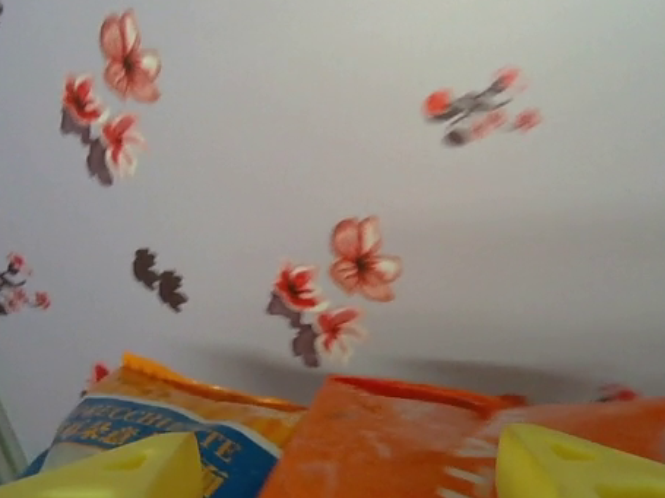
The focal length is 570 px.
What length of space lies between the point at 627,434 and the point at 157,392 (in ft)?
0.840

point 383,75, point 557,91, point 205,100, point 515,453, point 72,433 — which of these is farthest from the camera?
point 205,100

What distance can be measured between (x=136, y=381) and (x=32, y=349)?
0.346 m

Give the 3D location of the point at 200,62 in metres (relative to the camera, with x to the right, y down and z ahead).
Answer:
(-0.097, -0.139, 0.418)

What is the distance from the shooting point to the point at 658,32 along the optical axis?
302mm

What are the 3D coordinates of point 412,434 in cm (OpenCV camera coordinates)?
(3.6, 8.4, 25.9)

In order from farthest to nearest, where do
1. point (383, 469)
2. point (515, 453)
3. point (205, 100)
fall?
point (205, 100)
point (383, 469)
point (515, 453)

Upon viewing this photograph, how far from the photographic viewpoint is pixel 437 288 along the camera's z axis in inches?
16.37

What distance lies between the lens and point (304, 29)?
1.241 ft

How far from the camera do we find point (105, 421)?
0.311 metres

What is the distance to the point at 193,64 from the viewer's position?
0.421 meters

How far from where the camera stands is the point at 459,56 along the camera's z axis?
13.65 inches

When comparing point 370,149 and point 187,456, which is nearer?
point 187,456

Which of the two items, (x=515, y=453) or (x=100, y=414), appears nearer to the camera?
(x=515, y=453)

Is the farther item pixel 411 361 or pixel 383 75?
pixel 411 361

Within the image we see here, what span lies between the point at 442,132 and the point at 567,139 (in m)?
0.077

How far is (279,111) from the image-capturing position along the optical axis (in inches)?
16.11

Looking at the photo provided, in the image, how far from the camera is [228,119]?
1.403ft

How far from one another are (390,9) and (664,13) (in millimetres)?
154

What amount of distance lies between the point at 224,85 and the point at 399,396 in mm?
256

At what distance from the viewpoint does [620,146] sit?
0.331 metres

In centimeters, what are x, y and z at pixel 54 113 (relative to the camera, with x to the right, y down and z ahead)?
(-24.1, -11.8, 49.0)

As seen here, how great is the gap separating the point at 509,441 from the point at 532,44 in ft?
0.977
